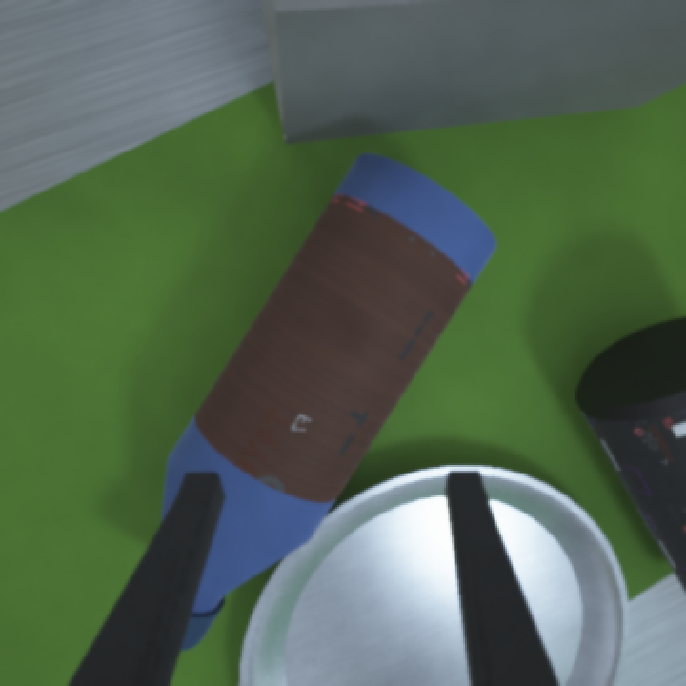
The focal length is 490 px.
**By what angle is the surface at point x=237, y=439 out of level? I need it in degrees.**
~29°.

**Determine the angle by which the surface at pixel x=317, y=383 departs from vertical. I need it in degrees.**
~84°.

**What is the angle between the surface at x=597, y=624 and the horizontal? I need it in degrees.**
~26°.

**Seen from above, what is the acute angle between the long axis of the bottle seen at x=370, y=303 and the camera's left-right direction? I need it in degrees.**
~58°.

